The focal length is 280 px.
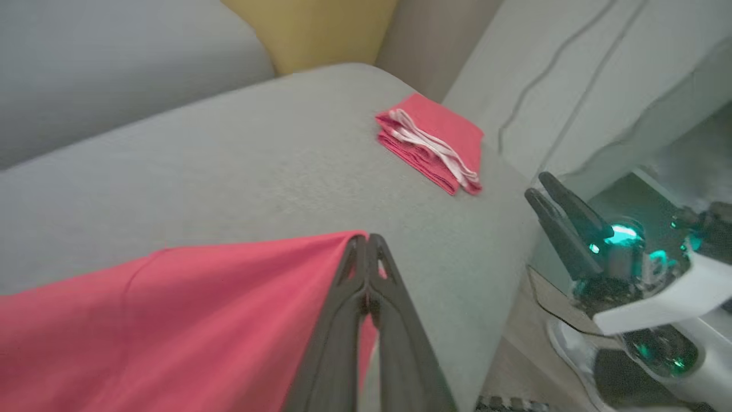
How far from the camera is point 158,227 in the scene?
255 mm

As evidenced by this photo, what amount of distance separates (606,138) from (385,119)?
2.600 ft

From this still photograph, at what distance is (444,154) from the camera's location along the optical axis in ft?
1.488

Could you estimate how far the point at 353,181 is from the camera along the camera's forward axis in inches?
14.61

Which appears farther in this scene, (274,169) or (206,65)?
(206,65)

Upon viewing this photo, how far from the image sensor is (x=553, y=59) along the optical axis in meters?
0.788

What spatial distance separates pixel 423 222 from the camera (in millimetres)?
379

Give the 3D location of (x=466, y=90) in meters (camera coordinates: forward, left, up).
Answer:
(0.974, -0.353, 0.452)

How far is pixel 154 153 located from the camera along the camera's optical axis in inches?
11.98

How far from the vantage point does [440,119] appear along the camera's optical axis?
1.683ft

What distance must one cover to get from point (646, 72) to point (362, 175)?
33.14 inches

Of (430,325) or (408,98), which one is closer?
(430,325)

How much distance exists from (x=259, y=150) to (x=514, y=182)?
1.534ft

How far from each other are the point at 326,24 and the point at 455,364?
0.674 meters

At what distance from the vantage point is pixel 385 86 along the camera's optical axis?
1.899ft

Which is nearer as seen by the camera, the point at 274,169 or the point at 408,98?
the point at 274,169

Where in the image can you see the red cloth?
[172,320]

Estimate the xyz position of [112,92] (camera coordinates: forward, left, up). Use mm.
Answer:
(417, 394, 197)
